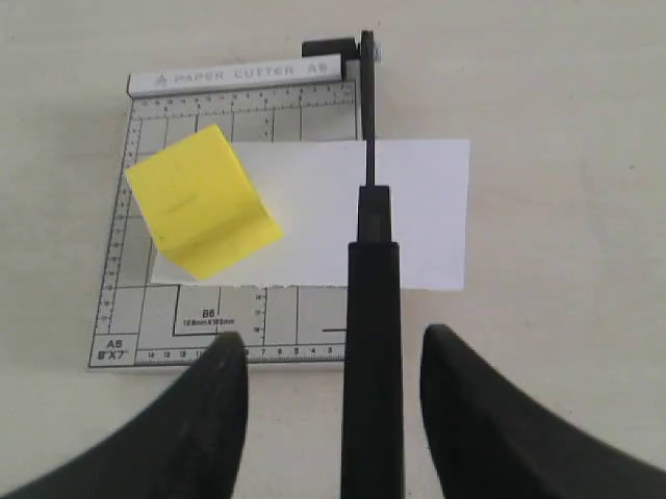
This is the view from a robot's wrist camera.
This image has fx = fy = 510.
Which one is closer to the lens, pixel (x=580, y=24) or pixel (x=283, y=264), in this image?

Pixel (x=283, y=264) is closest.

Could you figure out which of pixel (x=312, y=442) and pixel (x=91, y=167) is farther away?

Probably pixel (x=91, y=167).

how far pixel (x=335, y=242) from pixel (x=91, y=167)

Looks like 9.4 inches.

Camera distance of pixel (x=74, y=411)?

Pixel (x=74, y=411) sits about 14.0 inches away.

